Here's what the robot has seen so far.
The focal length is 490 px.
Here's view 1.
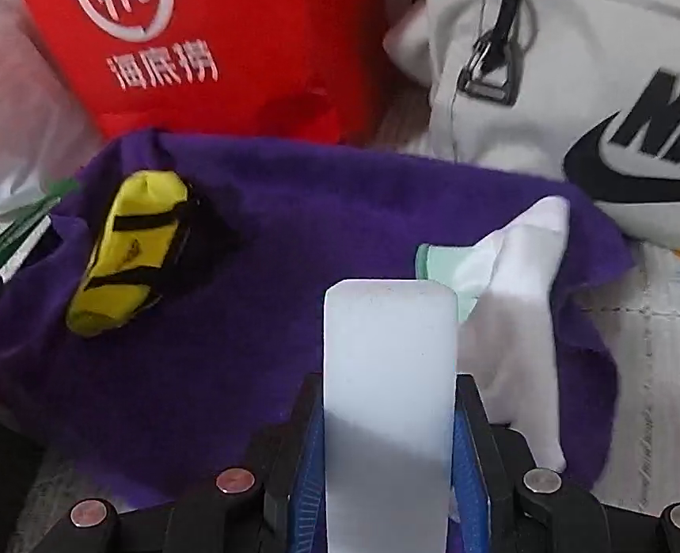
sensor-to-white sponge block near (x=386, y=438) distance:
0.106 m.
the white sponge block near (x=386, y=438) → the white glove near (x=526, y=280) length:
0.085 m.
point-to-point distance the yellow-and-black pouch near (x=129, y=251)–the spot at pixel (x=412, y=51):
0.207 m.
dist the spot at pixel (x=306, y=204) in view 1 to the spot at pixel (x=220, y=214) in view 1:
0.055 m.
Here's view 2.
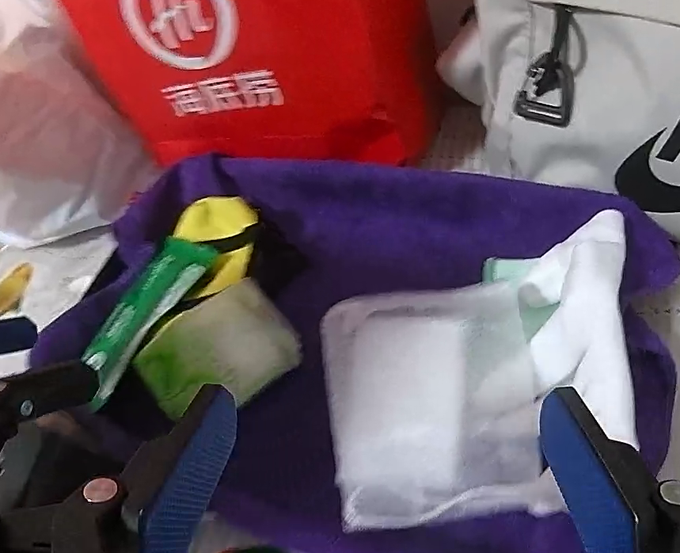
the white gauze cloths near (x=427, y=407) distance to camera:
0.195 m.
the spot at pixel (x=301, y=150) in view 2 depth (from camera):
0.322 m.
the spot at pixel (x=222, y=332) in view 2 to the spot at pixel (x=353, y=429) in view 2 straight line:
0.083 m.
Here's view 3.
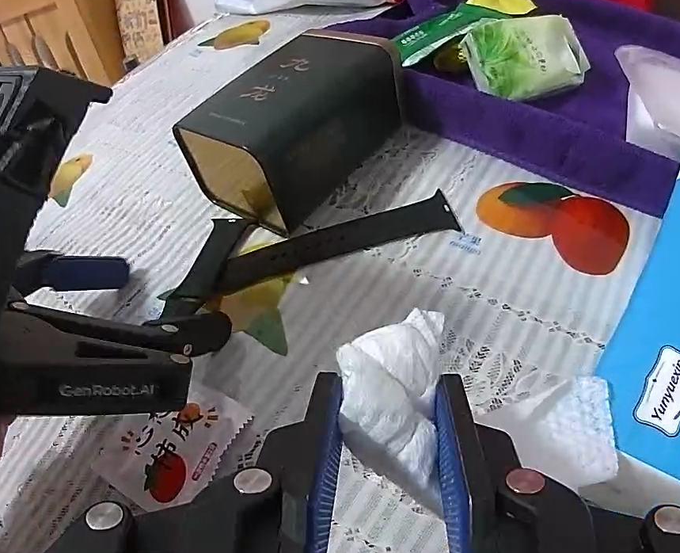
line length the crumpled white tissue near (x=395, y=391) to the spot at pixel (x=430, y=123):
0.225 m.
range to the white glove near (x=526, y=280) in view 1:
0.161 m.
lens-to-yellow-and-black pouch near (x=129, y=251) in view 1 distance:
0.278 m.
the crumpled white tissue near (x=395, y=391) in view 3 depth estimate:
0.114 m.
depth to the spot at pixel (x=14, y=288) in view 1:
0.278 m.
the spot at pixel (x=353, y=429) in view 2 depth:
0.201 m.
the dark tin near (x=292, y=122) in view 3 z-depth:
0.235 m.
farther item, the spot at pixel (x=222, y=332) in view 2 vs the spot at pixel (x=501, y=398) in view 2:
The spot at pixel (x=222, y=332) in view 2.
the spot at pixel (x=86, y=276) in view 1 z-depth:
0.286 m.
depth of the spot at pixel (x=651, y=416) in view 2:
0.167 m.
